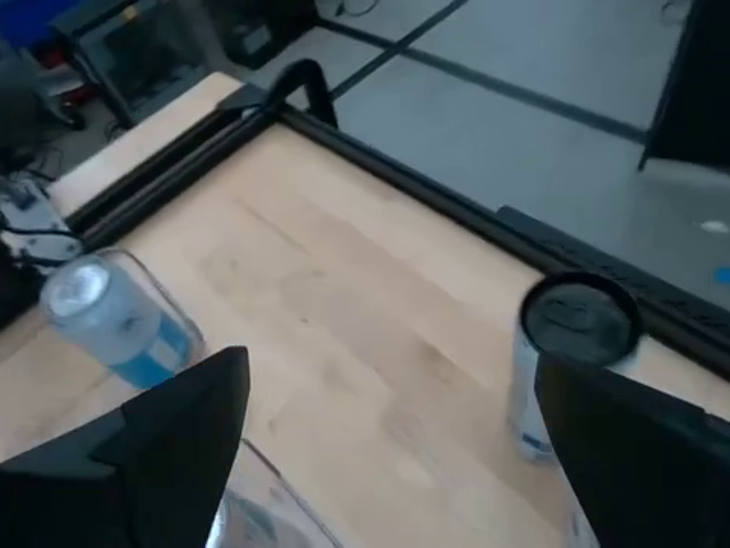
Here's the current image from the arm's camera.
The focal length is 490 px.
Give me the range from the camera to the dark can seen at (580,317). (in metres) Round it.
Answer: 0.23 metres
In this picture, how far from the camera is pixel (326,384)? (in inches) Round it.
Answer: 16 inches
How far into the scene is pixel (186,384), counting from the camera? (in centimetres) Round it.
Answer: 8 centimetres
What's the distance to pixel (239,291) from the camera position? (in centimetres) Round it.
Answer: 48 centimetres
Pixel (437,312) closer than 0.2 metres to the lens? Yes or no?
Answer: no
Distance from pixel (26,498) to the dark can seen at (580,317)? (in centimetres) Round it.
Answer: 23 centimetres
